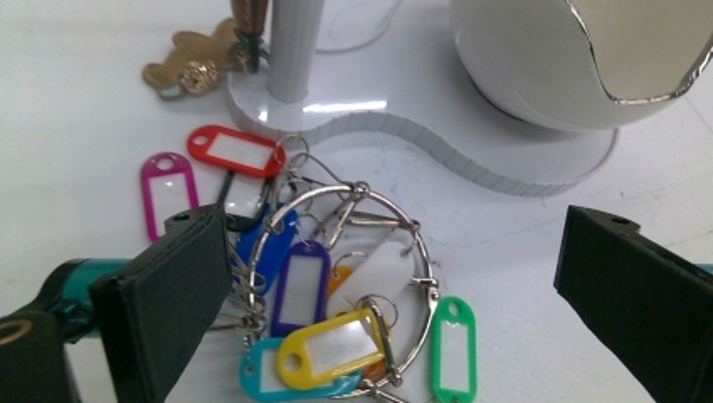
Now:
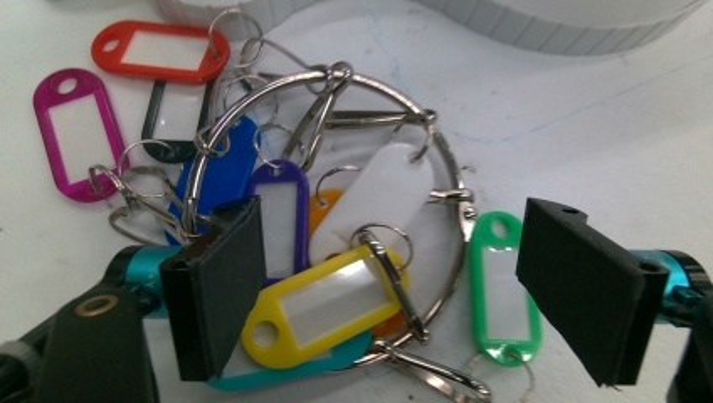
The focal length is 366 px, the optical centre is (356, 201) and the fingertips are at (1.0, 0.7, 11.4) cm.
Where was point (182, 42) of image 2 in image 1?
[251, 147]
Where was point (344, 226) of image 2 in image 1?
[352, 293]
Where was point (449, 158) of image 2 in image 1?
[424, 255]
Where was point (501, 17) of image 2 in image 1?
[467, 164]
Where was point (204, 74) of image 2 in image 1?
[266, 173]
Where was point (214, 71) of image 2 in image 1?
[273, 172]
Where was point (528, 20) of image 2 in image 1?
[483, 170]
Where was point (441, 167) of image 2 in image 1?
[419, 260]
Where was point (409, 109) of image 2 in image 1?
[402, 219]
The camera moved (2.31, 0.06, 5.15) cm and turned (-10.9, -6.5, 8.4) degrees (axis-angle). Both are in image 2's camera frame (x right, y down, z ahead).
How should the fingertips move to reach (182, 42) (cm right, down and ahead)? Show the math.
Match in image 1: (251, 147)
Lens distortion: small
With the camera's turn undone = (251, 147) rotated by (10.9, 6.5, -8.4) degrees = (279, 89)
Disparity in x = 279 - 182 = 97 px
Pixels from centre = 279 - 356 = -77 px
Depth = (focal length * move right - pixels from centre * move ahead) / disparity = (366 * 2.31 - (-77) * 5.15) / 97 = (845.46 - (-396.55)) / 97 = 1242.01 / 97 = 12.8 cm
Right of the camera = (x - centre x) * depth / focal length = (182 - 356) * 12.8 / 366 = -6.1 cm
Down from the camera = (y - centre y) * depth / focal length = (42 - 201) * 12.8 / 366 = -5.6 cm
Offset = (right, down, depth) - fingertips = (-6.1, -5.6, 12.8) - (1.0, 0.7, 11.4) = (-7.1, -6.3, 1.4) cm
Would the fingertips close on that exact spot? no
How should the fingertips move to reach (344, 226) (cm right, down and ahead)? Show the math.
Match in image 1: (352, 293)
Lens distortion: small
With the camera's turn undone = (352, 293) rotated by (10.9, 6.5, -8.4) degrees = (401, 219)
Disparity in x = 401 - 344 = 57 px
Pixels from centre = 401 - 356 = 45 px
Depth = (focal length * move right - pixels from centre * move ahead) / disparity = (366 * 2.31 - 45 * 5.15) / 57 = (845.46 - 231.75) / 57 = 613.71 / 57 = 10.8 cm
Right of the camera = (x - centre x) * depth / focal length = (344 - 356) * 10.8 / 366 = -0.4 cm
Down from the camera = (y - centre y) * depth / focal length = (226 - 201) * 10.8 / 366 = 0.7 cm
Offset = (right, down, depth) - fingertips = (-0.4, 0.7, 10.8) - (1.0, 0.7, 11.4) = (-1.4, 0.0, -0.6) cm
Would the fingertips close on that exact spot? yes
